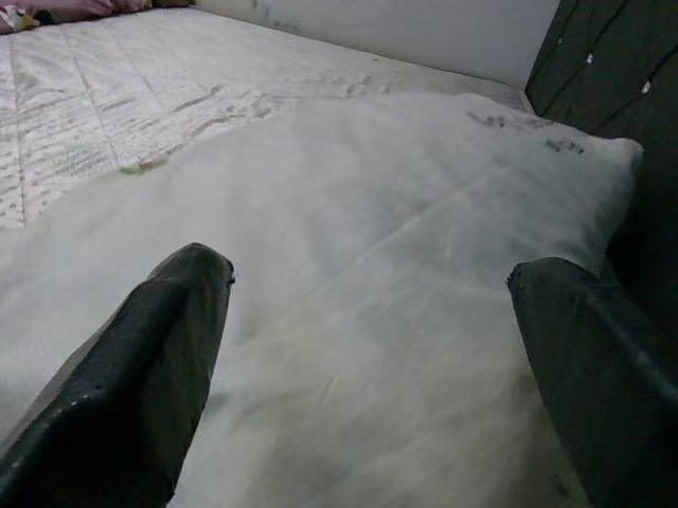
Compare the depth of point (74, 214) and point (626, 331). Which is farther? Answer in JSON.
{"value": "point (74, 214)"}

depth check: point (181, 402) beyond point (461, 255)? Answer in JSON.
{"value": false}

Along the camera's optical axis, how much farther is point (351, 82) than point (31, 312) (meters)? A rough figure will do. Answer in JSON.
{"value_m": 0.83}

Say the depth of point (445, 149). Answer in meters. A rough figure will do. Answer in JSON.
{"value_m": 0.30}

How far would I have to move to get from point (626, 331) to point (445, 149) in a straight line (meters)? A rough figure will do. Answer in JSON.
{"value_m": 0.25}

